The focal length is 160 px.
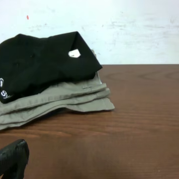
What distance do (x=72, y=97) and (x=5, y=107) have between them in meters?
0.126

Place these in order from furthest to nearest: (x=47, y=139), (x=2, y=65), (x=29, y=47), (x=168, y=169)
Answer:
(x=29, y=47)
(x=2, y=65)
(x=47, y=139)
(x=168, y=169)

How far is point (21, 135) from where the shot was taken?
32.7cm

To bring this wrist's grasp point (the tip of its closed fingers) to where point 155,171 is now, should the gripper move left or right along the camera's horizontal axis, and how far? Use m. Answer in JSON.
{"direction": "right", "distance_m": 0.097}

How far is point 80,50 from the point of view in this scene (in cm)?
41.3

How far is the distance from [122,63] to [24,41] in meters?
0.349

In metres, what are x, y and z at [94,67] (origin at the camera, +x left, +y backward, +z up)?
(-0.012, -0.393, 0.054)

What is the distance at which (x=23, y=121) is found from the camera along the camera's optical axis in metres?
0.322

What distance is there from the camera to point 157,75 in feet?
1.727

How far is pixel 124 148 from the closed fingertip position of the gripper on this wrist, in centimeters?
21.3

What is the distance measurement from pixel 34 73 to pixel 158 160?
280 mm

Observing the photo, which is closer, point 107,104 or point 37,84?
point 37,84

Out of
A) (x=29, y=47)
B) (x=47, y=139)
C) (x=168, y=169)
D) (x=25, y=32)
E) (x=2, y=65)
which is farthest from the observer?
(x=25, y=32)

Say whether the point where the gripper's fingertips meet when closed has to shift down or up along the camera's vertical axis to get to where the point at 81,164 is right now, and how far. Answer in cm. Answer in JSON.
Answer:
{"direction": "down", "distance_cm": 8.9}

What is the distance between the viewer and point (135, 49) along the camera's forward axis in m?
0.578

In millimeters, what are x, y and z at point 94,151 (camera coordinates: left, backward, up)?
(-10, -287, -109)

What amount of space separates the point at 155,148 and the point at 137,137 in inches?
1.55

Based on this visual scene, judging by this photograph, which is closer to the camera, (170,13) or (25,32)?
(170,13)

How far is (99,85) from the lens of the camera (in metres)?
0.378

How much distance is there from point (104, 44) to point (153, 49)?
0.182 meters

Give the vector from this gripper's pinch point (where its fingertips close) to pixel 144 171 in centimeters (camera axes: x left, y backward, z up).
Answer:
(-7.9, -15.3, -9.7)

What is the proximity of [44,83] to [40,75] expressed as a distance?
0.017 meters

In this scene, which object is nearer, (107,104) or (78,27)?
(107,104)

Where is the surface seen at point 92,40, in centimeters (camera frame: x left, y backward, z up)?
(-1.1, -56.8, 17.2)

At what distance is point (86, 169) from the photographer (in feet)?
0.845

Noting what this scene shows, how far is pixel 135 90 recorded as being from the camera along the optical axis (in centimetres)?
45.3

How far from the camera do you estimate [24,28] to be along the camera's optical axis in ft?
1.834
